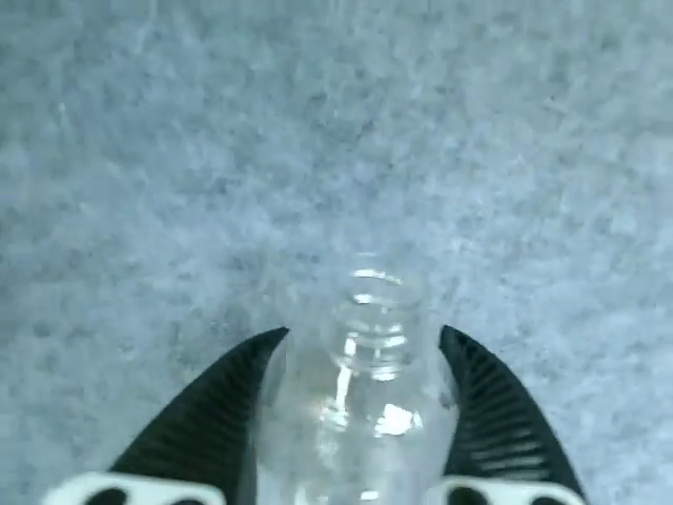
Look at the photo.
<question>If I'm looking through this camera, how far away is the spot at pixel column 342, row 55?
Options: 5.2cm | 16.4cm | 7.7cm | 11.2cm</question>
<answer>11.2cm</answer>
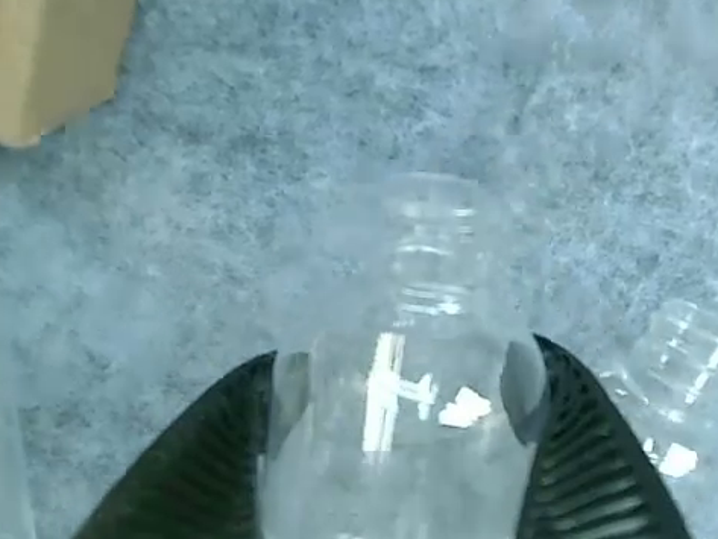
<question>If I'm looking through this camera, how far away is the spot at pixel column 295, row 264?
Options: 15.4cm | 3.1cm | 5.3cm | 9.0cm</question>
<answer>15.4cm</answer>
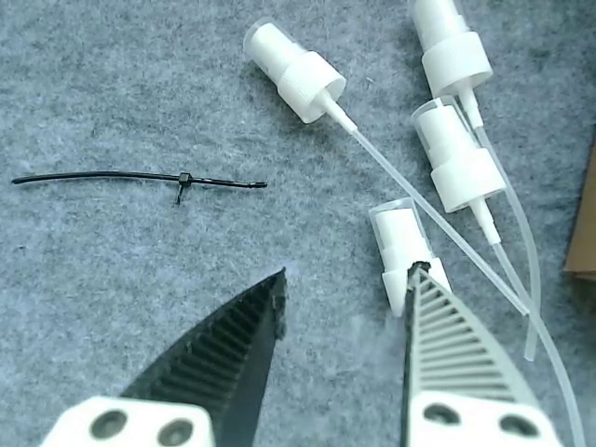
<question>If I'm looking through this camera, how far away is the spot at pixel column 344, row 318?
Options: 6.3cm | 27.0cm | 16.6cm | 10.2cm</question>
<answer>16.6cm</answer>
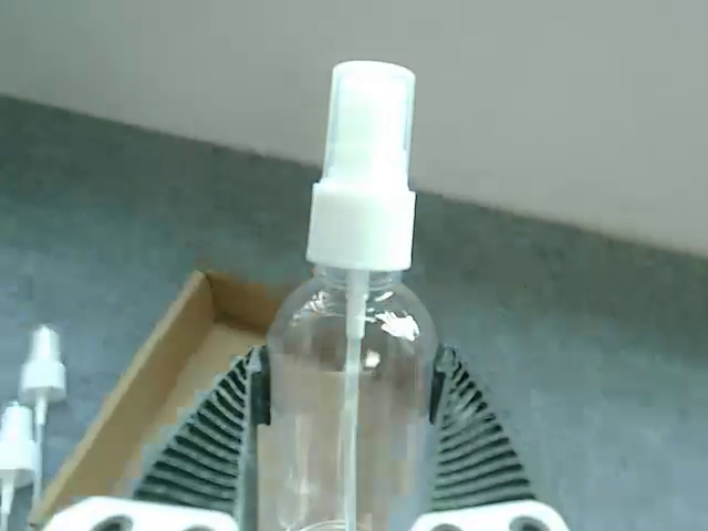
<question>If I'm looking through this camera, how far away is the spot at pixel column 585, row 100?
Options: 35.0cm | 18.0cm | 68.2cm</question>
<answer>35.0cm</answer>
